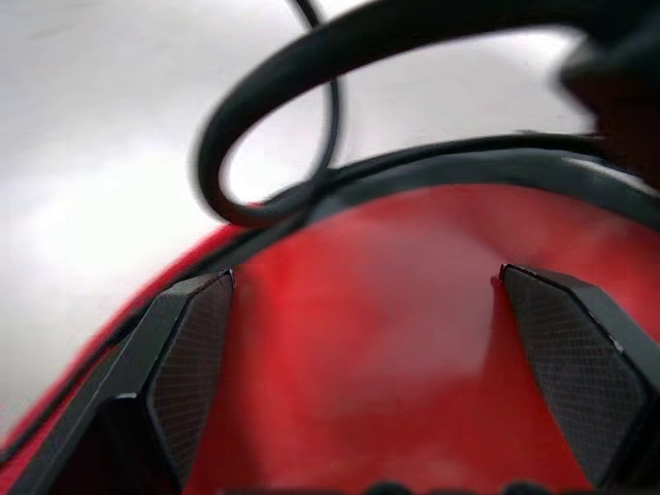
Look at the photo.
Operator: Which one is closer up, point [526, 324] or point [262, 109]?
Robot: point [262, 109]
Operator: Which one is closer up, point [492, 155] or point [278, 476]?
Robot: point [278, 476]
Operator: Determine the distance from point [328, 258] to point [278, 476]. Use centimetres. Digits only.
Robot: 5.1
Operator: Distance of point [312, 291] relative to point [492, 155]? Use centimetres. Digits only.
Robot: 6.7
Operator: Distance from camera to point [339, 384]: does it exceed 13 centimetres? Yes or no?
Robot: no
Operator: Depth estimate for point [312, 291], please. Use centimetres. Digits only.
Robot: 10.1
